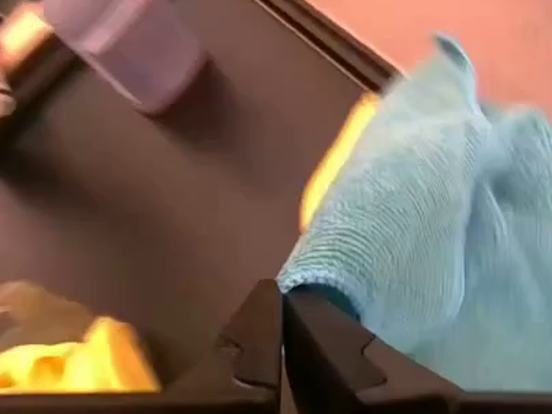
Q1. what's the real distance the spot at column 183, row 350 to the spot at column 150, row 75
I need it in meters.
A1. About 0.250 meters.

Q2. Can you tell me which is farther away, the spot at column 150, row 75 or the spot at column 219, row 8?
A2. The spot at column 219, row 8 is the more distant one.

Q3. How much distance separates the camera from the spot at column 249, row 200? I need it in meters.
A3. Estimated at 0.372 meters.

